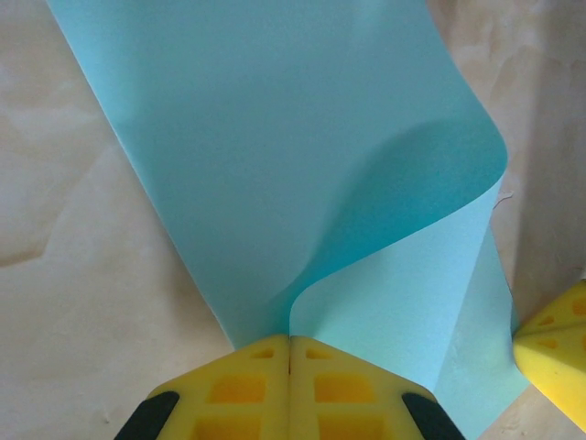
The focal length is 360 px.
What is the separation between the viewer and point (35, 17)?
70 millimetres

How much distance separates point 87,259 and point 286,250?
1.85 inches

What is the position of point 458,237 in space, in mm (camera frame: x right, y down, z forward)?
(58, 5, 122)

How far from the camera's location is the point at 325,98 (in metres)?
0.098

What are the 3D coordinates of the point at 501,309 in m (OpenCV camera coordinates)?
(0.081, 0.032, 0.134)

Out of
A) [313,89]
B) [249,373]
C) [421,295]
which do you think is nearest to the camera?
[249,373]

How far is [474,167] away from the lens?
12.2 cm

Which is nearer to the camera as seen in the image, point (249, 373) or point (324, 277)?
point (249, 373)

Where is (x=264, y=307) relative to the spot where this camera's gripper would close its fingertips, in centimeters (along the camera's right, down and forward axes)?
(-0.7, -1.2, 0.1)

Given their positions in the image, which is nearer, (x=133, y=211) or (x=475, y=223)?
(x=133, y=211)

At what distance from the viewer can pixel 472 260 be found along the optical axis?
126mm

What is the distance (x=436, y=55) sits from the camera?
0.112 m

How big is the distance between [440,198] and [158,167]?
0.087 metres

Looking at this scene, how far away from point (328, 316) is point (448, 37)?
0.095 meters

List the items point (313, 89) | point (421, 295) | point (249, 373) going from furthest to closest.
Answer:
point (421, 295)
point (313, 89)
point (249, 373)

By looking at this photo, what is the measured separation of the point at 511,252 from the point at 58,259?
0.145 m

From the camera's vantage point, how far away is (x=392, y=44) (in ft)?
0.344

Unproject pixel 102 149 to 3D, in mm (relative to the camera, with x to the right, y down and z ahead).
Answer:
(-40, -16, 77)

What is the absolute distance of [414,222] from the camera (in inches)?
4.47

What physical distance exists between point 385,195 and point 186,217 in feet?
0.193

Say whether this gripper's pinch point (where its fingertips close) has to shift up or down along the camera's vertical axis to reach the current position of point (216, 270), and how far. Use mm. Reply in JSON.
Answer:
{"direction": "up", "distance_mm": 23}

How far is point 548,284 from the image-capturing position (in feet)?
0.476

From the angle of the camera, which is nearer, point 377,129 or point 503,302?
point 377,129

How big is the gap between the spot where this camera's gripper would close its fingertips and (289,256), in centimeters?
2.6

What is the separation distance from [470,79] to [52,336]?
13.9cm

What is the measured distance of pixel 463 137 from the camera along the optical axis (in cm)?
11.9

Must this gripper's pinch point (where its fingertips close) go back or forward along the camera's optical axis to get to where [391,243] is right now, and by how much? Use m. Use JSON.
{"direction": "forward", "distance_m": 0.017}
